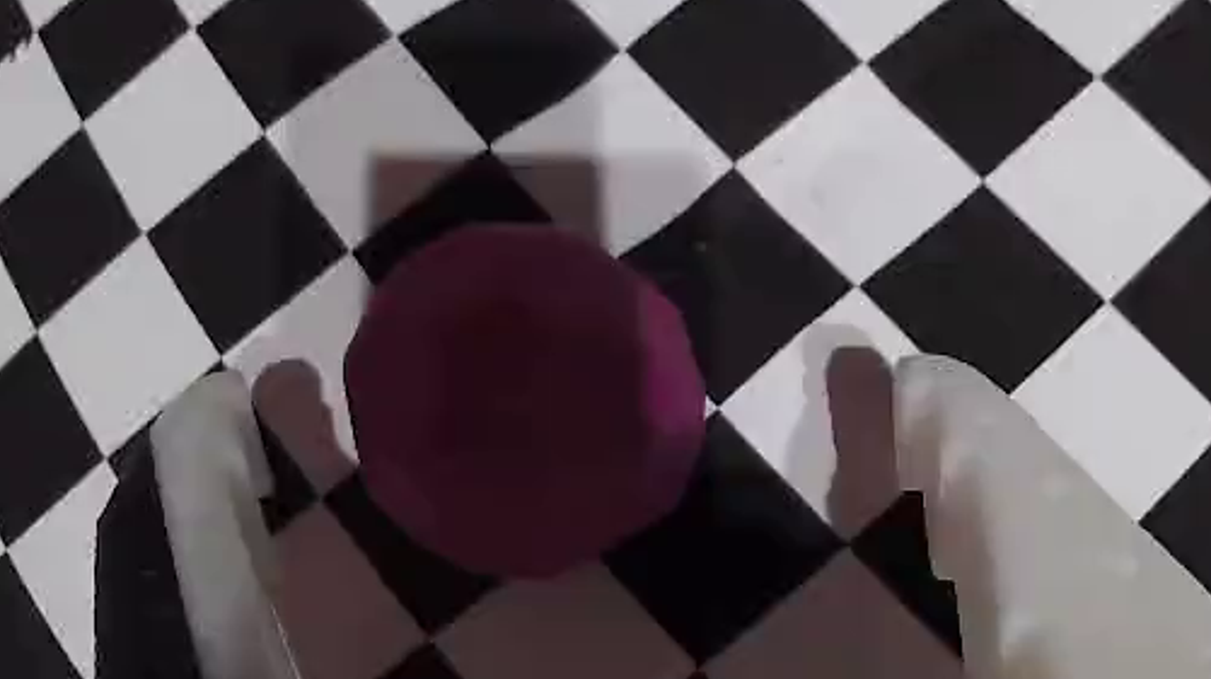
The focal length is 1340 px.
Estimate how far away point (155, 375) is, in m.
0.138
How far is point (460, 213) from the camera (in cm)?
14.7
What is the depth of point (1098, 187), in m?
0.150
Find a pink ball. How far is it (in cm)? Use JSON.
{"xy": [528, 407], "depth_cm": 10.8}
